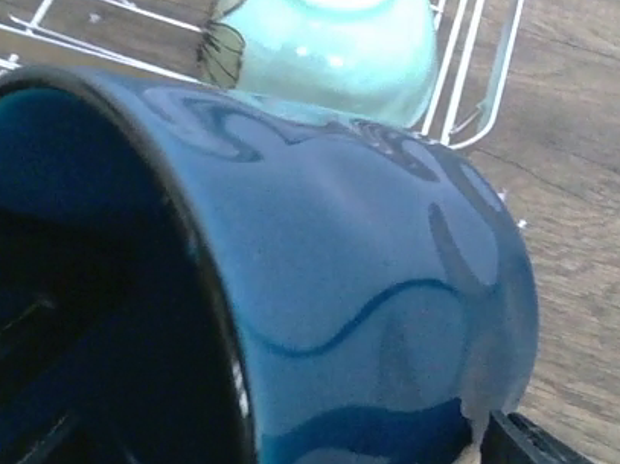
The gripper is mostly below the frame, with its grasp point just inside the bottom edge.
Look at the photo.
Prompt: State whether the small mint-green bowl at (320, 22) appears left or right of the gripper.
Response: right

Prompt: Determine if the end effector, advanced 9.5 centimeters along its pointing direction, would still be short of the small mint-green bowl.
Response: yes

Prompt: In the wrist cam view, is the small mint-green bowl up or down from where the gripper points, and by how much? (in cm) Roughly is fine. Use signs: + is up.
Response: 5

